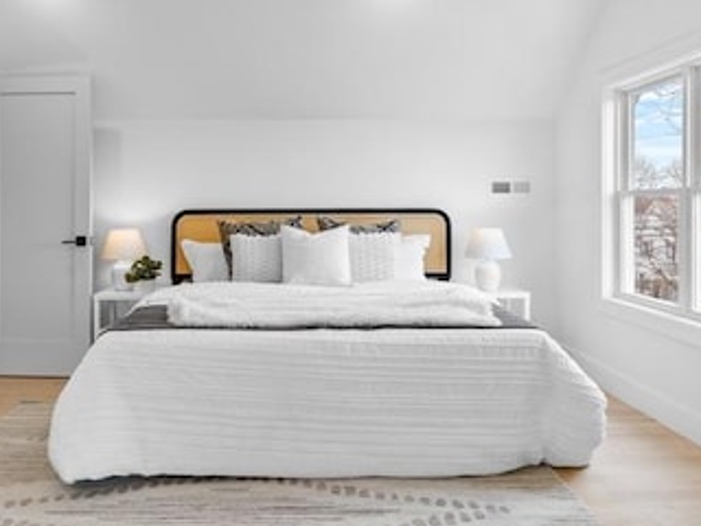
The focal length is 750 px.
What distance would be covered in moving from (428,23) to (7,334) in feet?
11.8

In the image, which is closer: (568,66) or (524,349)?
(524,349)

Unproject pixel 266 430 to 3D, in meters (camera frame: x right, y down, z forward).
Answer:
(-0.36, 0.70, 3.20)

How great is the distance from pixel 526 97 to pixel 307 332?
3.06m

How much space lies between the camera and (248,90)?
5.39 metres

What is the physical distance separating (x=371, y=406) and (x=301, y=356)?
1.20 feet

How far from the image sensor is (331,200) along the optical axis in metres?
5.66

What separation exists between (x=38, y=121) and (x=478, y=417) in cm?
369

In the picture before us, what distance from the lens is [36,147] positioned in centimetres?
512

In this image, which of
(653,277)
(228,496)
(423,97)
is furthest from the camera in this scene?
(423,97)

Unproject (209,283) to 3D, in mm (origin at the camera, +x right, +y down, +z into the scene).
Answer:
(-930, 132, 4883)

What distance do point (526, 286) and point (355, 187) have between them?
1.50 meters

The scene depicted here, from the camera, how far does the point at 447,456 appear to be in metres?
3.26

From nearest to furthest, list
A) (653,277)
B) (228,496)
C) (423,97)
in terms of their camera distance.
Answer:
1. (228,496)
2. (653,277)
3. (423,97)

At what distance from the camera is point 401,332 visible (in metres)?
3.38

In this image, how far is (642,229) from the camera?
187 inches

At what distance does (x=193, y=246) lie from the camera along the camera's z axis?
5284mm

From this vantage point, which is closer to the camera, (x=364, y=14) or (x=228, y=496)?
(x=228, y=496)

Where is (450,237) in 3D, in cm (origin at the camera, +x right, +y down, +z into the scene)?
(74, -20, 570)

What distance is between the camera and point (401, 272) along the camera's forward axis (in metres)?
5.30

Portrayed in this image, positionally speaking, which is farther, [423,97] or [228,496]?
[423,97]

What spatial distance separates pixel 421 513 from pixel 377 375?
586mm

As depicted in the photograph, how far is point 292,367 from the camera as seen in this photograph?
10.5ft
